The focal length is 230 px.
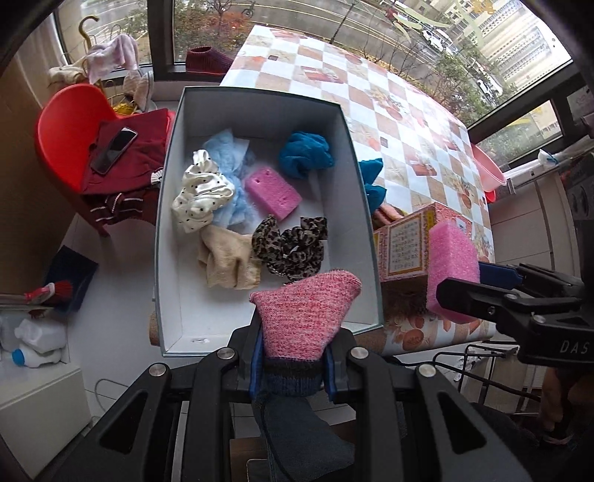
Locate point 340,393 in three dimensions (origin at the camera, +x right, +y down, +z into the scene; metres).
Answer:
(0.017, 0.047, 0.065)

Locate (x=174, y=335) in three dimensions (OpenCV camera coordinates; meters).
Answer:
(-0.113, 0.080, 0.191)

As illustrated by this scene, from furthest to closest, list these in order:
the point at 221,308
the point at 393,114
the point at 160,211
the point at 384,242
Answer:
1. the point at 393,114
2. the point at 384,242
3. the point at 221,308
4. the point at 160,211

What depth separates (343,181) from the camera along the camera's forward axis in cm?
26.6

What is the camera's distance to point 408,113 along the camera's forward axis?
0.462 metres

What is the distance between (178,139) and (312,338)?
24.2cm

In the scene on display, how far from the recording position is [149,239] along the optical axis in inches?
28.86

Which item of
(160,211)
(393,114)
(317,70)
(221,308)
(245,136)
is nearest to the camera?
(160,211)

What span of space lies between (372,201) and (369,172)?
0.043m

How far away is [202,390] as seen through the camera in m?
0.059

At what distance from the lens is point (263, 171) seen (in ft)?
0.940

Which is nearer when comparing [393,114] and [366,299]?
[366,299]

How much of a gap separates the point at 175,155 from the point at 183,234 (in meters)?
0.096

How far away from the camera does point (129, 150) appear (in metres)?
0.474

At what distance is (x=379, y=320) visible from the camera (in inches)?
8.29

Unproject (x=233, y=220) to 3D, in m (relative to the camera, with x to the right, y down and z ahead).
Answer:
(-0.068, -0.038, 0.259)

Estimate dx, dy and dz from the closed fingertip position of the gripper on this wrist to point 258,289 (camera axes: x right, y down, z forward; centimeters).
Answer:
(-3.9, 0.9, 14.0)

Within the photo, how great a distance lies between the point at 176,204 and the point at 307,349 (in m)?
0.202

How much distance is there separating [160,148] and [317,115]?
0.453 m

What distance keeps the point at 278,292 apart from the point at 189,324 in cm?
19.1

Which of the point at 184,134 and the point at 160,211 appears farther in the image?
the point at 184,134

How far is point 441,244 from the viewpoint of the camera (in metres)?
0.138

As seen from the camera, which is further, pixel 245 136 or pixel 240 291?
pixel 245 136

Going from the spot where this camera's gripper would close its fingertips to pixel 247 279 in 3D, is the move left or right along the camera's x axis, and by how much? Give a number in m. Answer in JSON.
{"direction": "left", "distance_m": 0.046}

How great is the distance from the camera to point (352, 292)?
0.095 metres

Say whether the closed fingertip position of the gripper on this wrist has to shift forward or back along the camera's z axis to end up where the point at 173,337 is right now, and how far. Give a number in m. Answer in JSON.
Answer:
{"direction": "forward", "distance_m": 0.054}

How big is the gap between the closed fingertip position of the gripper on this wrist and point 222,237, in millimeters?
130
